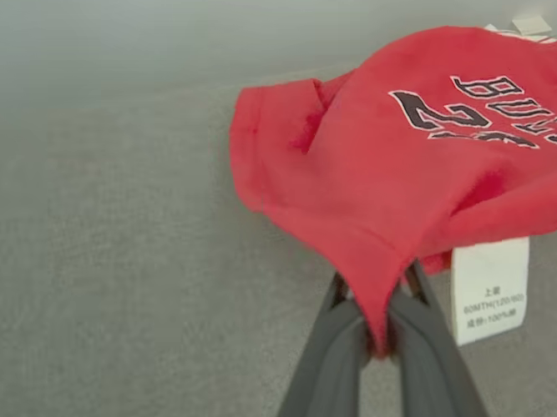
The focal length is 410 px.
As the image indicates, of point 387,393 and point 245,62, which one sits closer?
point 387,393

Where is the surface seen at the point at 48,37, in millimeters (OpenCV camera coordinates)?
(-231, -175, 456)

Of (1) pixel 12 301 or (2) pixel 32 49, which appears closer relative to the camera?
(1) pixel 12 301

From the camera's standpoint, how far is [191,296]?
10.69 inches

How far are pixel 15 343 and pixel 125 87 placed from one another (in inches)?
13.88

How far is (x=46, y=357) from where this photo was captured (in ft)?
0.859

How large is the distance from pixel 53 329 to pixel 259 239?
0.127 m

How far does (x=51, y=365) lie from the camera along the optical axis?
25.9 cm

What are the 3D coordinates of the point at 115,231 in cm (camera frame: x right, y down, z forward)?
(-10.5, 1.4, 29.9)

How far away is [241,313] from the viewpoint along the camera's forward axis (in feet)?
0.866

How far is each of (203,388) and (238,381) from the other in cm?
1.9

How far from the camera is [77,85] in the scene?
0.518 m

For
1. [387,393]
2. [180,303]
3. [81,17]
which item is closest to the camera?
[387,393]

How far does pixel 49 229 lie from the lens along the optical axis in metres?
0.300

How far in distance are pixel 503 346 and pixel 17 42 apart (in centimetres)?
52.0

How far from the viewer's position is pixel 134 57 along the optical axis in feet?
1.647

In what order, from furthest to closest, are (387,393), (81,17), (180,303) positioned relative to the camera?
(81,17)
(180,303)
(387,393)

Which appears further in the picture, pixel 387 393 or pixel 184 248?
pixel 184 248

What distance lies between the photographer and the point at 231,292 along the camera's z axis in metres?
0.271

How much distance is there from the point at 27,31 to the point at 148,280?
1.054ft

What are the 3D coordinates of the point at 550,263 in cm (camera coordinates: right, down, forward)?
(19.7, 4.2, 26.9)

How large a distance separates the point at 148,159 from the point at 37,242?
0.085 meters

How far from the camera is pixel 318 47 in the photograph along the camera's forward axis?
0.549 meters
